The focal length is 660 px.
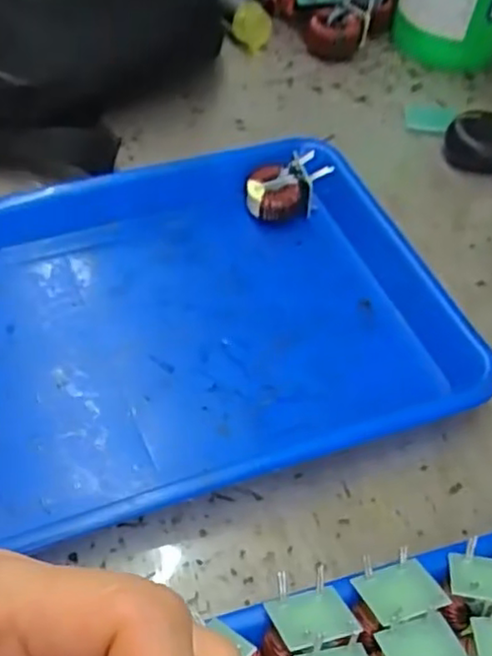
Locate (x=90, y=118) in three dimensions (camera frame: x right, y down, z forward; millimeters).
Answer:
(-121, -152, 551)

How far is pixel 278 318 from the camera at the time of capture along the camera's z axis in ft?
1.47

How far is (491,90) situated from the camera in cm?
64.7

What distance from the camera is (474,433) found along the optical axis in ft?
1.36

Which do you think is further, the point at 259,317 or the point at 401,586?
the point at 259,317

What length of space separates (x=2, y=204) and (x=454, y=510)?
1.131ft

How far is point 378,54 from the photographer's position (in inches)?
26.83

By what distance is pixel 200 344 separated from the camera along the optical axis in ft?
1.41

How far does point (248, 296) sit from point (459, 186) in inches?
8.16

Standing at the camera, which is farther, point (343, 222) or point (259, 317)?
point (343, 222)

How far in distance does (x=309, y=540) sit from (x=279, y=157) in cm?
28.7

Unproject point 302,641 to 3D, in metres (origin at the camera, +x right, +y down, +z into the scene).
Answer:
(0.025, 0.133, 0.265)

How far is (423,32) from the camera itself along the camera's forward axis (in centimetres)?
64.7

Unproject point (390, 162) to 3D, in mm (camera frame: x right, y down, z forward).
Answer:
(107, -117, 566)

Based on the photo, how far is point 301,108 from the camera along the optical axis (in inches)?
24.28

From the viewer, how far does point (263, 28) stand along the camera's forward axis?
2.163 ft

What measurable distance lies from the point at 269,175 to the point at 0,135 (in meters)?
0.20

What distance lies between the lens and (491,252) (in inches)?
20.55

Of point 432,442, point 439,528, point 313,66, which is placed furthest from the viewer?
point 313,66

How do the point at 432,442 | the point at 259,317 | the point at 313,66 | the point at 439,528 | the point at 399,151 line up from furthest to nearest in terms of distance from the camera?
the point at 313,66 → the point at 399,151 → the point at 259,317 → the point at 432,442 → the point at 439,528

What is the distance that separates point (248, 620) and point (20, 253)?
30.6 cm

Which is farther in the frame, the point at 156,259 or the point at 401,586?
the point at 156,259

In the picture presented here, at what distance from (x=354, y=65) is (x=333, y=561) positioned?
0.47 m
